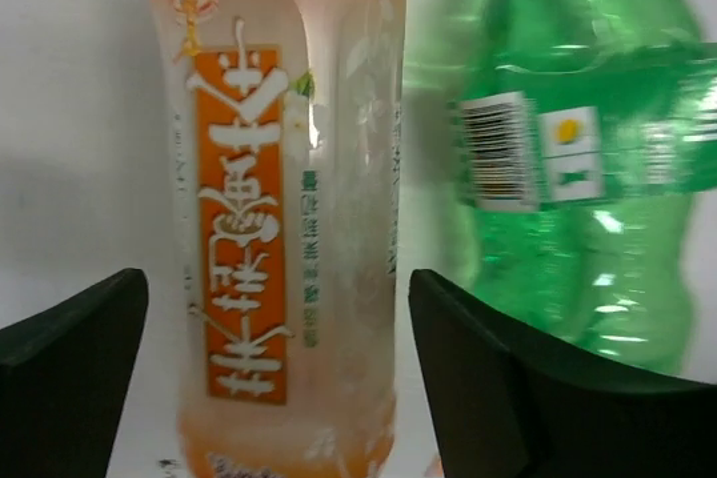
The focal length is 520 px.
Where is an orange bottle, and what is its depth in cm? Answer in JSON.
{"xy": [287, 231], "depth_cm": 11.9}
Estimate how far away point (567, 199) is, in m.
0.13
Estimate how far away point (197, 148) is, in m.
0.12
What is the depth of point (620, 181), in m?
0.13
